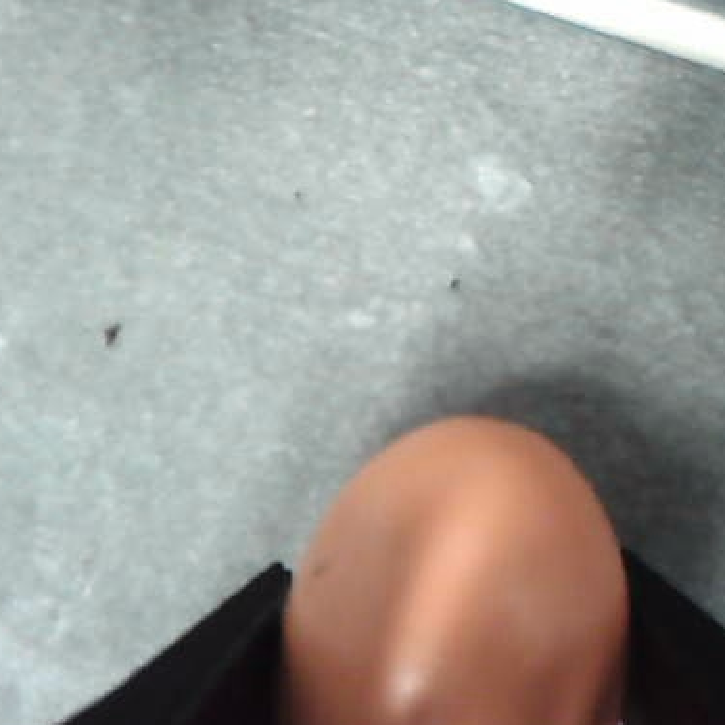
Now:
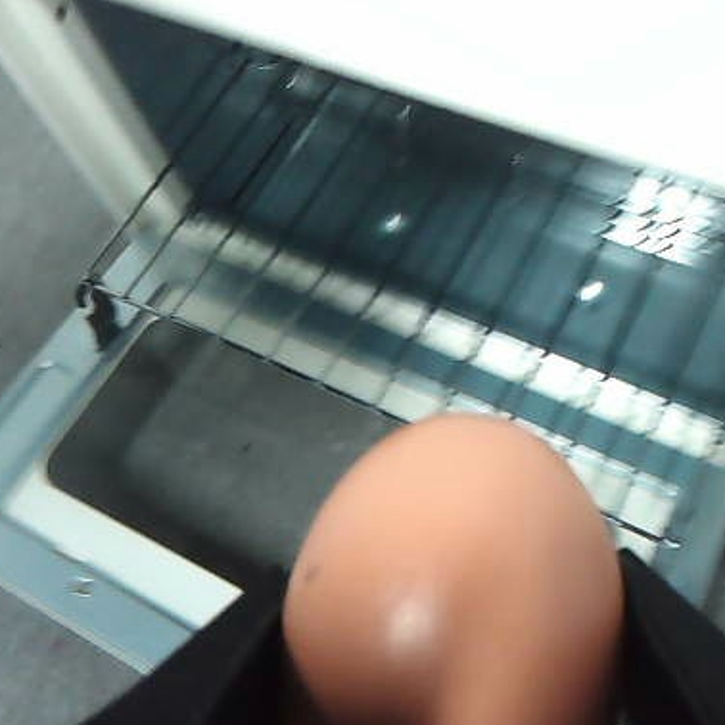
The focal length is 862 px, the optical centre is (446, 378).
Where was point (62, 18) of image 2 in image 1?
out of view
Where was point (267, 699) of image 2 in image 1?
on the gripper
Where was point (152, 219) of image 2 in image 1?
out of view
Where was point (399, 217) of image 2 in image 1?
out of view
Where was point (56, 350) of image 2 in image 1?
out of view
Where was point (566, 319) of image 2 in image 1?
out of view
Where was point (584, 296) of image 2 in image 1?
out of view
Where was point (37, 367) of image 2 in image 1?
out of view
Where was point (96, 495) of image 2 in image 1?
out of view
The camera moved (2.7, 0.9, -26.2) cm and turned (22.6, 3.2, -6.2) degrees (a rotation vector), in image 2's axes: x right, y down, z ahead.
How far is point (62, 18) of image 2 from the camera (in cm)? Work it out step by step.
Match in image 1: out of view, so can't triangulate
Depth ≈ 29.3 cm
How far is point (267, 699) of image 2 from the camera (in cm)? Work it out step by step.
Match in image 1: it moves with the camera, so can't triangulate
Depth ≈ 10.0 cm
